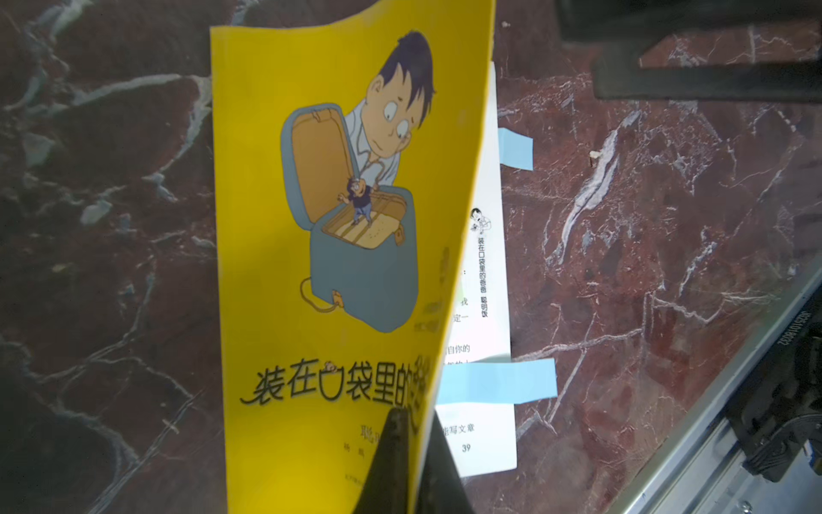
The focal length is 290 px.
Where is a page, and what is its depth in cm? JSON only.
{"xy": [478, 425], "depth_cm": 17.5}
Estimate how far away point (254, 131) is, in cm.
14.3
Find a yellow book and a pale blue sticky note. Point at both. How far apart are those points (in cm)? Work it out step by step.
Yellow book: at (349, 106), depth ~ 13.9 cm
Pale blue sticky note: at (475, 382), depth ~ 16.8 cm
Difference across the image ~ 15.3 cm
Depth difference = 16.8 - 13.9 = 2.9 cm
Straight-line distance = sqrt(difference across the image**2 + depth difference**2) = sqrt(15.3**2 + 2.9**2) = 15.6 cm
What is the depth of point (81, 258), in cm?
12.7
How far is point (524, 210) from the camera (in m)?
0.19
